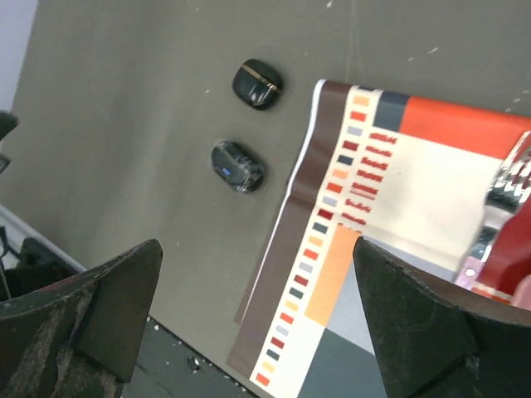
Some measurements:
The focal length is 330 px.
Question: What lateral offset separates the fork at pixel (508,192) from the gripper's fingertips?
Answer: My estimate is 19.2 cm right.

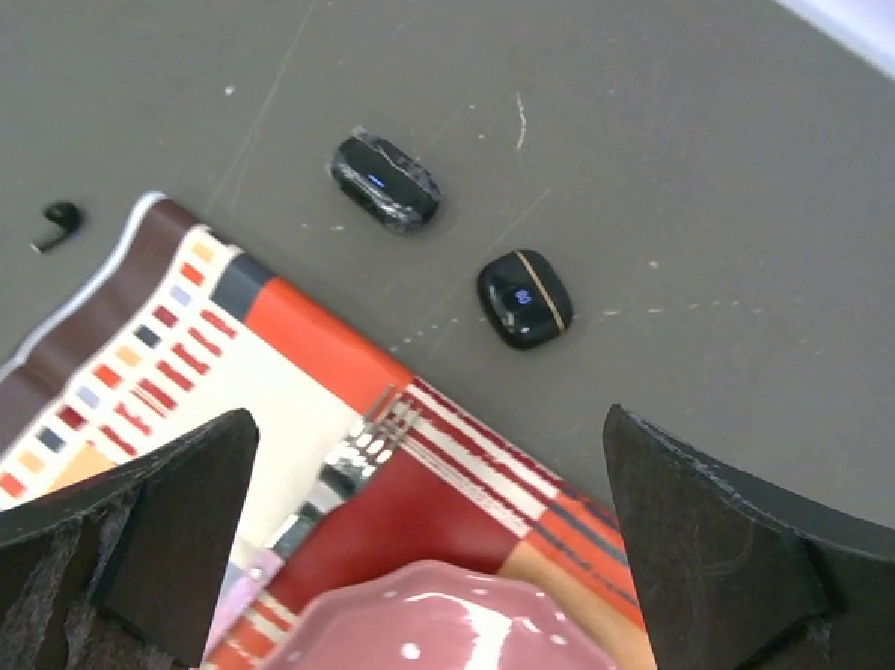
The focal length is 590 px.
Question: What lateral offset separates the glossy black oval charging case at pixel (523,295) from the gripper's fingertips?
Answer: My estimate is 4.6 cm right.

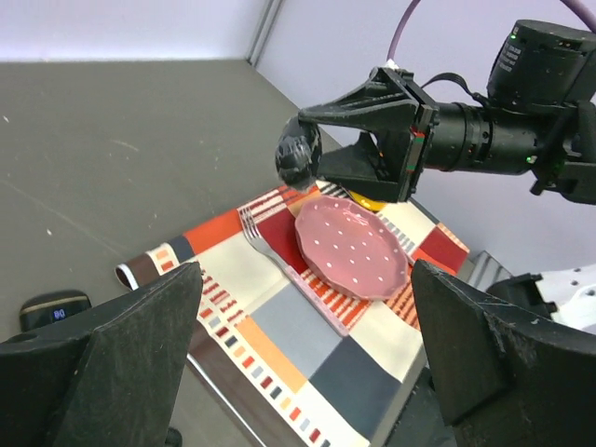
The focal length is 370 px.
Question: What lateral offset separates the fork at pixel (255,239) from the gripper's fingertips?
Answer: My estimate is 6.8 cm left.

